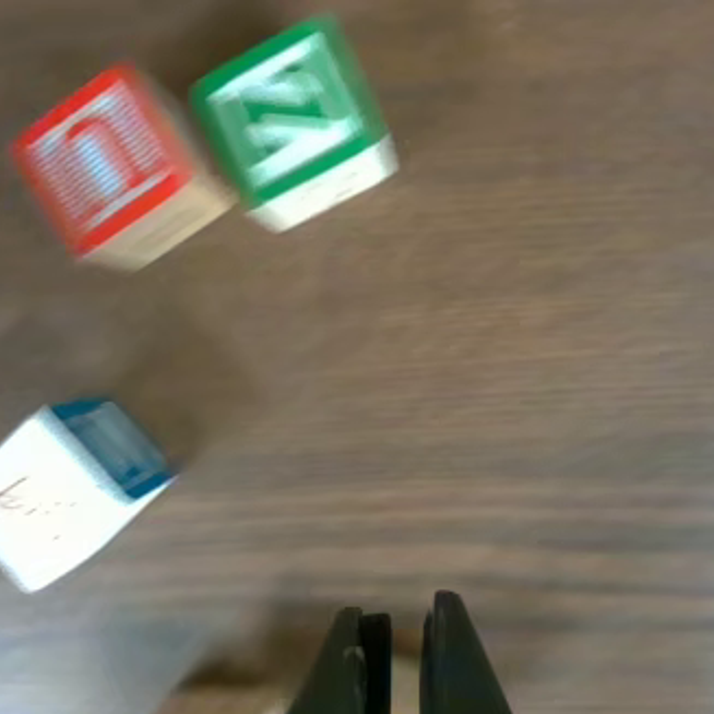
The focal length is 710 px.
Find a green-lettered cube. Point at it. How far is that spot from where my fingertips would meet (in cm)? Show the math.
Where the fingertips would meet: pixel (373, 645), depth ≈ 9.5 cm
Green-lettered cube: pixel (284, 105), depth ≈ 14.6 cm
Forward = object depth − fingertip depth = 14.6 − 9.5 = 5.1 cm
Right of the fingertips ≈ -1.9 cm
Down from the fingertips ≈ -9.3 cm
Distance = √(forward² + right² + down²) = √(5.1² + (-1.9)² + (-9.3)²) = 10.8 cm
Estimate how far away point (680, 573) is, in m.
0.176
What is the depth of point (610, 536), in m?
0.177
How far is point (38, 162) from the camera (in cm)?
15.3
